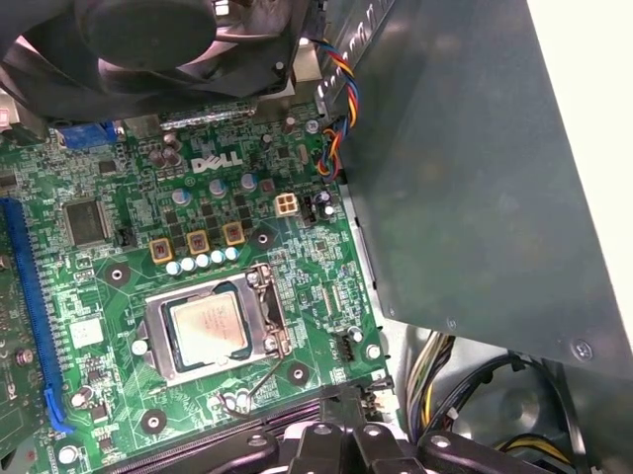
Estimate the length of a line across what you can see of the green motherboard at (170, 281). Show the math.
Actual span ≈ 15.9 cm
Edges: (46, 308), (353, 243)
Apparent span = √((353 − 46)² + (308 − 243)²) = 314 px
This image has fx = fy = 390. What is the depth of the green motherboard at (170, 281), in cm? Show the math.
Depth = focal length × actual span / apparent span = 390 × 15.9 / 314 = 19.7 cm
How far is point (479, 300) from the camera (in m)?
0.137
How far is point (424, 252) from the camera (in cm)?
16.7
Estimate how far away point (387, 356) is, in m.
0.231
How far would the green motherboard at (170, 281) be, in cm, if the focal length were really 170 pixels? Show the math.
Depth = focal length × actual span / apparent span = 170 × 15.9 / 314 = 8.6 cm
